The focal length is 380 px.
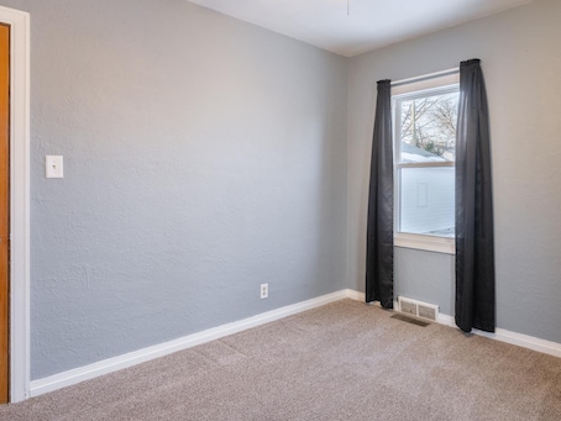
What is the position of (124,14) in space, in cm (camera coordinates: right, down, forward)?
(-101, -127, 238)

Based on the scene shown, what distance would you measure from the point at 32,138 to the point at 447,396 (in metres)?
2.74

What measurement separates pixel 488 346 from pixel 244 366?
1783 millimetres

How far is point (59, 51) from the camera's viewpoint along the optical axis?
85.7 inches

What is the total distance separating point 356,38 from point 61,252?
2.87 metres

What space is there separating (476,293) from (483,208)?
0.67 metres

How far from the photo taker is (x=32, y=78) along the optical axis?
2107mm

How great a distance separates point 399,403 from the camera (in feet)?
6.97

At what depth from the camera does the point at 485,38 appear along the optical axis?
2.82m

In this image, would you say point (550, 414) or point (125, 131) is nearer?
point (550, 414)

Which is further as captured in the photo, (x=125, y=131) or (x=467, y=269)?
(x=467, y=269)

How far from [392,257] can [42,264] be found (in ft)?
8.98

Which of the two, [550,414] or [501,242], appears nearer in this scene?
[550,414]

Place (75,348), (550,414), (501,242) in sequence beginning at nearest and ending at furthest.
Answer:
(550,414) < (75,348) < (501,242)

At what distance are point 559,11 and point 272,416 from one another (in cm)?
315

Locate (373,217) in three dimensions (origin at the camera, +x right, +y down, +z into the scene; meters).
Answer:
(0.90, 0.06, 3.61)

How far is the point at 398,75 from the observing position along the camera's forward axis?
3.40 meters

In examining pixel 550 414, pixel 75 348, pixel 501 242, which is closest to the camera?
pixel 550 414

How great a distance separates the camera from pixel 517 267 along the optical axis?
110 inches

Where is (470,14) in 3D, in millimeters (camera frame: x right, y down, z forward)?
(1468, -1521, 2767)

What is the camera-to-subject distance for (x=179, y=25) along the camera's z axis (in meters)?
2.62

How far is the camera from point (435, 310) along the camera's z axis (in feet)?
10.8

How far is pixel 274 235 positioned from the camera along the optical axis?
334cm
